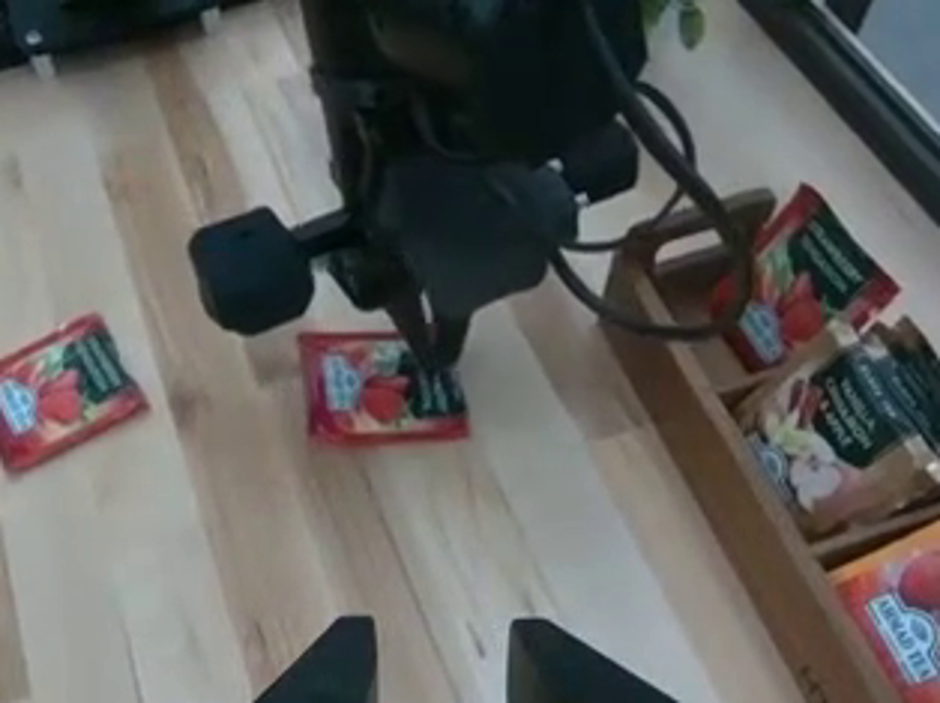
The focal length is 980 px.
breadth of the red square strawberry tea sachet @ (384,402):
7.2 centimetres
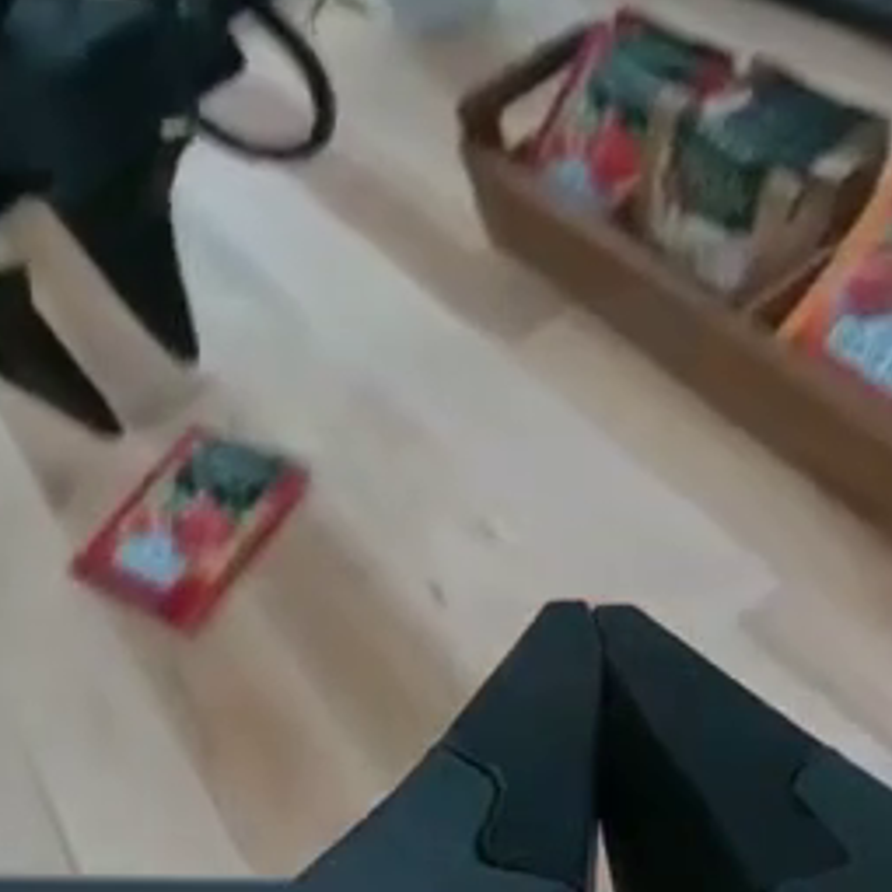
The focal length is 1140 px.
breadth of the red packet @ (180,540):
7.5 centimetres
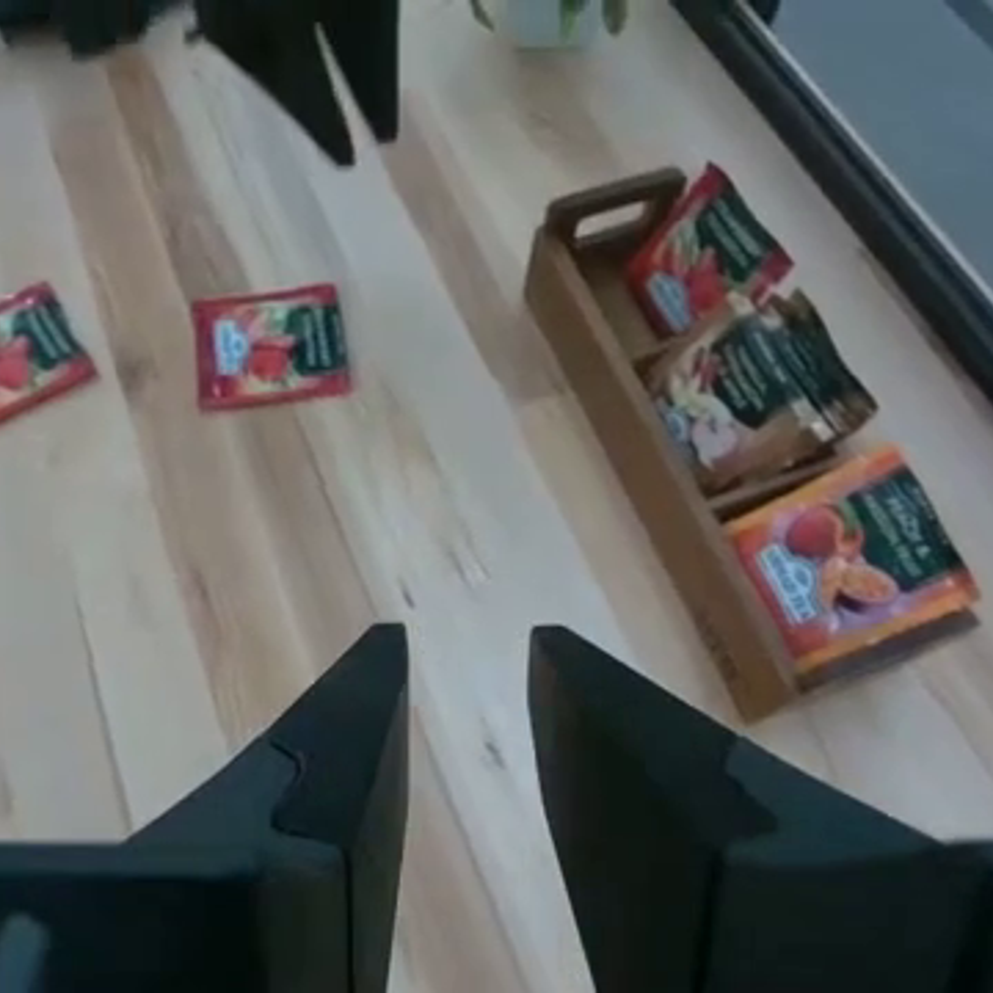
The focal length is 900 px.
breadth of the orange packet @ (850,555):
6.9 centimetres
